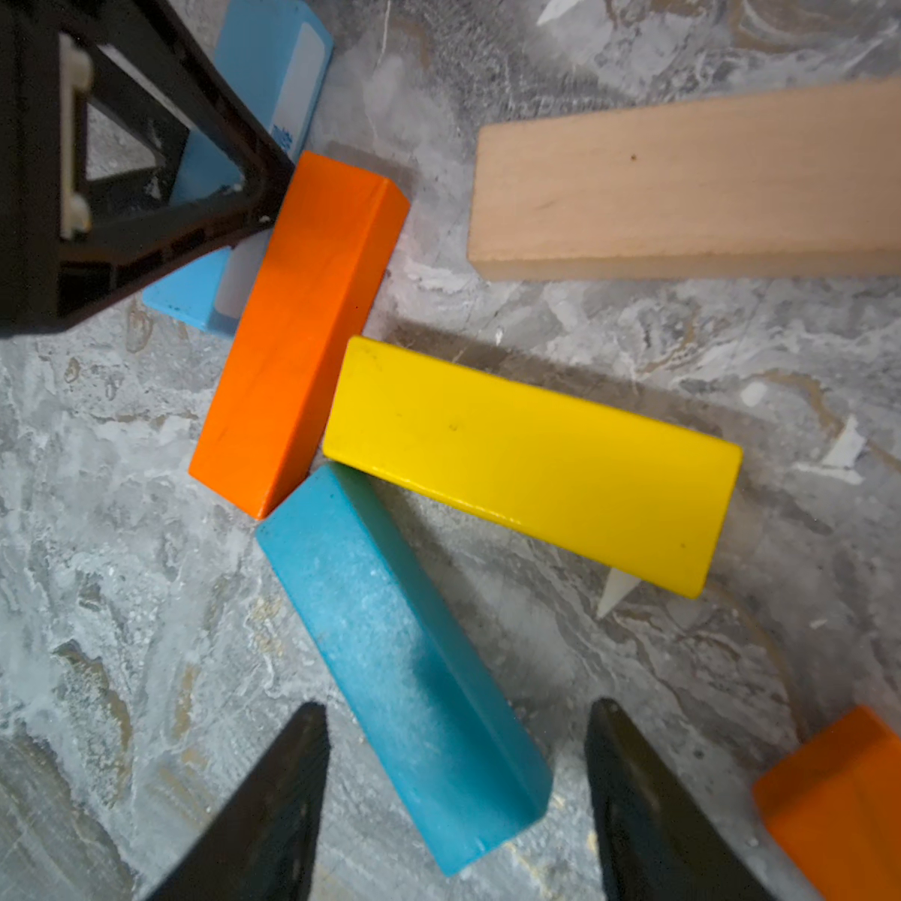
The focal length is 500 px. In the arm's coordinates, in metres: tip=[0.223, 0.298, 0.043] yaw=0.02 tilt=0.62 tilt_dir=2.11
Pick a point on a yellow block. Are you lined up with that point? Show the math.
Yellow block: at (534, 468)
Where the gripper would land if it went straight down: (506, 677)
Gap right in the image ≈ 0.010 m
Gap up in the image ≈ 0.047 m
Image right, in the arm's axes = (cos(yaw), sin(yaw)) = (cos(0.02), sin(0.02)) = (1.000, 0.020)
Image up, in the arm's axes = (-sin(yaw), cos(yaw)) = (-0.020, 1.000)
Move = gap right × image right + gap up × image up = 0.010 × (1.000, 0.020) + 0.047 × (-0.020, 1.000) = (0.009, 0.047) m
Goal = tip + move = (0.223, 0.298) + (0.009, 0.047) = (0.232, 0.345) m
Distance to move = √(0.009² + 0.047²) = 0.048 m
Lined up (within 0.02 m)? 0.048 ≥ 0.02, so no
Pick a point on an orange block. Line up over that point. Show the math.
Orange block: at (299, 328)
Where the gripper would land if it went straight down: (506, 677)
Gap right in the image ≈ -0.051 m
Gap up in the image ≈ 0.081 m
Image right, in the arm's axes = (cos(yaw), sin(yaw)) = (cos(0.02), sin(0.02)) = (1.000, 0.020)
Image up, in the arm's axes = (-sin(yaw), cos(yaw)) = (-0.020, 1.000)
Move = gap right × image right + gap up × image up = -0.051 × (1.000, 0.020) + 0.081 × (-0.020, 1.000) = (-0.053, 0.080) m
Goal = tip + move = (0.223, 0.298) + (-0.053, 0.080) = (0.170, 0.378) m
Distance to move = √((-0.053)² + 0.080²) = 0.096 m
Already lined up (within 0.02 m)? 0.096 ≥ 0.02, so no
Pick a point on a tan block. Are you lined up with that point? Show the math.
Tan block: at (713, 181)
Where the gripper would land if it went straight down: (506, 677)
Gap right in the image ≈ 0.047 m
Gap up in the image ≈ 0.100 m
Image right, in the arm's axes = (cos(yaw), sin(yaw)) = (cos(0.02), sin(0.02)) = (1.000, 0.020)
Image up, in the arm's axes = (-sin(yaw), cos(yaw)) = (-0.020, 1.000)
Move = gap right × image right + gap up × image up = 0.047 × (1.000, 0.020) + 0.100 × (-0.020, 1.000) = (0.045, 0.101) m
Goal = tip + move = (0.223, 0.298) + (0.045, 0.101) = (0.268, 0.399) m
Distance to move = √(0.045² + 0.101²) = 0.111 m
Lined up (within 0.02 m)? 0.111 ≥ 0.02, so no
